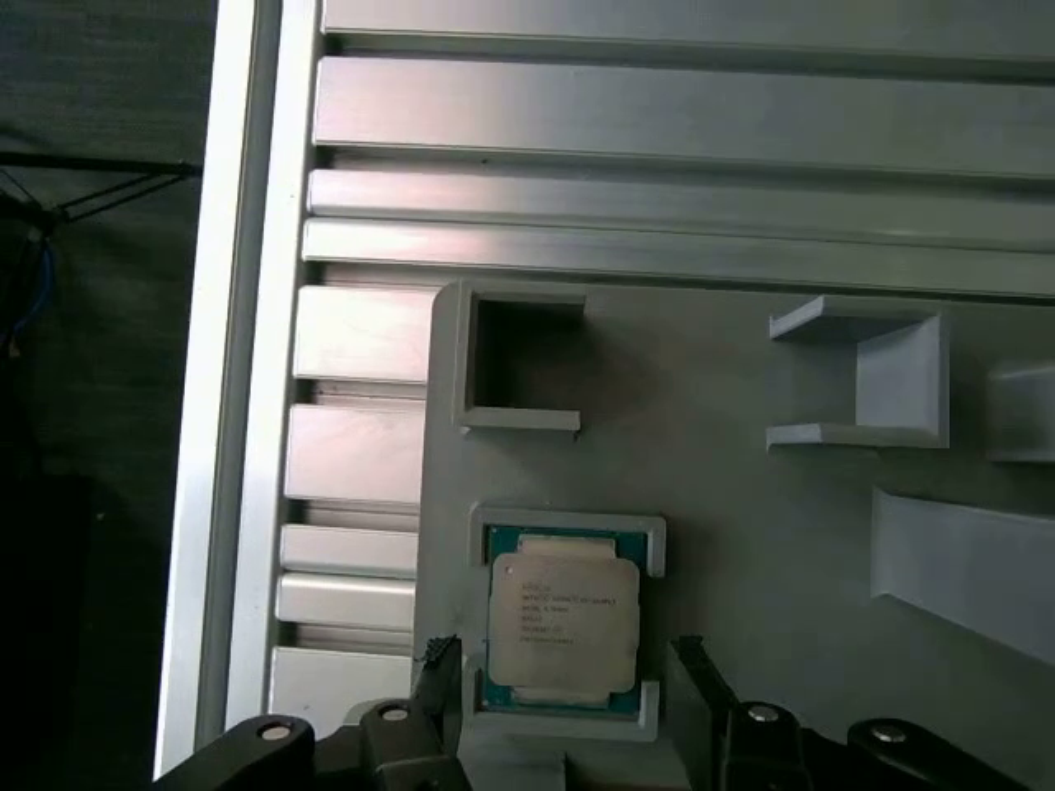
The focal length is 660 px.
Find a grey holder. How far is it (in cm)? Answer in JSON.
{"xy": [877, 361], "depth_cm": 19.2}
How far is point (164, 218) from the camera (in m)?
1.10
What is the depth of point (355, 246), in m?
0.22
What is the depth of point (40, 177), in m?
1.04
